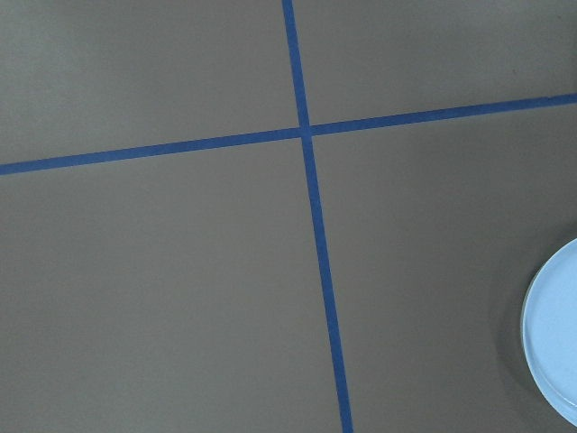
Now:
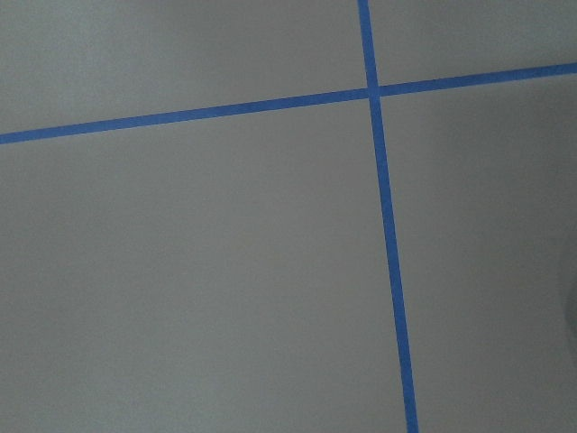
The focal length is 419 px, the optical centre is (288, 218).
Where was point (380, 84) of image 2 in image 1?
[311, 124]
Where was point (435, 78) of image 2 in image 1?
[364, 117]
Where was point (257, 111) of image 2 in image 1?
[190, 150]
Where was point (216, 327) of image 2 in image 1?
[150, 371]
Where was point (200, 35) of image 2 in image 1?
[131, 74]
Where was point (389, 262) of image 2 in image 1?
[323, 299]
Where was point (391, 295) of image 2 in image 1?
[326, 332]
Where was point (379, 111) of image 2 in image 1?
[311, 149]
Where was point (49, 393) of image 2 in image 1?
out of view
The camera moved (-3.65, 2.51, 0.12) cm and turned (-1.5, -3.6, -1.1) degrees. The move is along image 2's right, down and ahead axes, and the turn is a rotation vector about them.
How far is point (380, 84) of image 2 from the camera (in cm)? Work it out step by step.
Same point in image 1: (311, 124)
Lens distortion: small
Corrected for the turn = (311, 124) rotated by (1.5, 3.6, 1.1) degrees = (340, 113)
Parallax in x = 340 - 380 = -40 px
Pixels from centre = 340 - 288 = 52 px
Depth = (focal length × move right - pixels from centre × move ahead) / parallax = (419 × (-3.65) - 52 × 0.12) / (-40) = (-1529.35 - 6.24) / (-40) = -1535.59 / (-40) = 38.4 cm
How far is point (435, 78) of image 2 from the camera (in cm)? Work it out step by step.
Same point in image 1: (364, 117)
Lens distortion: small
Corrected for the turn = (364, 117) rotated by (1.5, 3.6, 1.1) degrees = (394, 106)
Parallax in x = 394 - 435 = -41 px
Pixels from centre = 394 - 288 = 106 px
Depth = (focal length × move right - pixels from centre × move ahead) / parallax = (419 × (-3.65) - 106 × 0.12) / (-41) = (-1529.35 - 12.72) / (-41) = -1542.07 / (-41) = 37.6 cm
